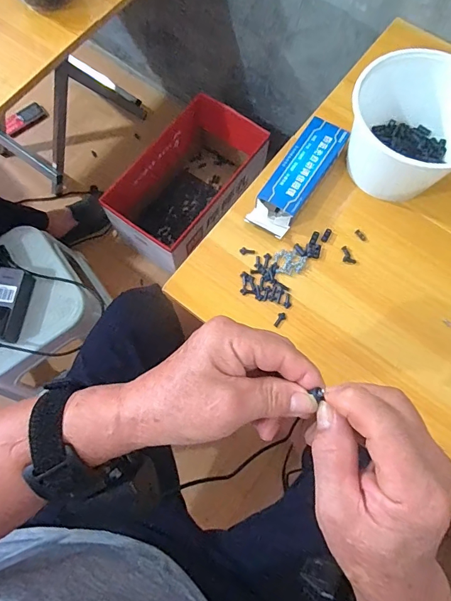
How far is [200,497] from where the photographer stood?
934mm

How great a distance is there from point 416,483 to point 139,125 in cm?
122.8

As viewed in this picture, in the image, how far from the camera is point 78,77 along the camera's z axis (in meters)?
1.120

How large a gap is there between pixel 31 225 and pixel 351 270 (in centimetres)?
71.1

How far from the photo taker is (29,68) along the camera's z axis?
0.631 metres

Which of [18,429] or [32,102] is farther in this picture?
[32,102]

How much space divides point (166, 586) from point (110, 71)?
1.260 m

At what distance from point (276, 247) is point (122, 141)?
876 millimetres

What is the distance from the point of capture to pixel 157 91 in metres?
1.193

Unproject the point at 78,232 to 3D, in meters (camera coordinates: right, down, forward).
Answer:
(-0.391, -0.184, 1.057)

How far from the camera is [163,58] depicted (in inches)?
43.86

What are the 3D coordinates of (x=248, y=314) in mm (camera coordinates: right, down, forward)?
(29, 17, 511)

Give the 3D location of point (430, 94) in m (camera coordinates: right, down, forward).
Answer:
(0.256, -0.258, 0.501)

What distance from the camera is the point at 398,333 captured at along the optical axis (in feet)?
1.653

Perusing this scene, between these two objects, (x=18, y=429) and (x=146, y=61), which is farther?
(x=146, y=61)

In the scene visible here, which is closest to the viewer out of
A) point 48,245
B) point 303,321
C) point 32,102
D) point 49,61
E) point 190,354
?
point 190,354

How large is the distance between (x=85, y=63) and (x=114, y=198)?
0.493 metres

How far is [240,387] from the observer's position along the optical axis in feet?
0.811

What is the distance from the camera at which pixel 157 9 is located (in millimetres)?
987

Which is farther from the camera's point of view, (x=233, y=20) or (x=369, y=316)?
(x=233, y=20)

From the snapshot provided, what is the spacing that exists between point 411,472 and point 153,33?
1209 mm

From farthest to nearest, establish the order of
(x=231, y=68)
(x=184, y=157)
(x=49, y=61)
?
(x=184, y=157), (x=231, y=68), (x=49, y=61)

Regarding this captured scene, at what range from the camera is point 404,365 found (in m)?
0.494
